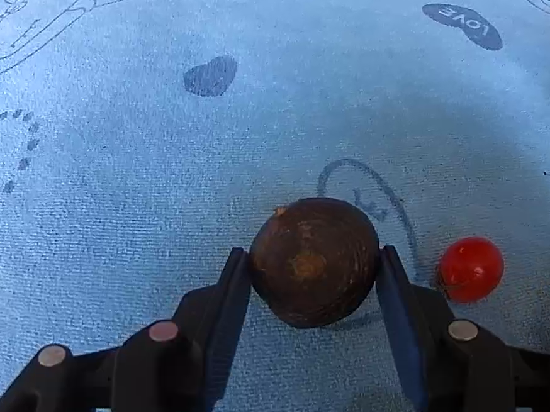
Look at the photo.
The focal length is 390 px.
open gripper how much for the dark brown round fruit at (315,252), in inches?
1.5 in
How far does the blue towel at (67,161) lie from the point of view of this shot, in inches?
6.4 in
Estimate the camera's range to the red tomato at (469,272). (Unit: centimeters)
13.5 cm
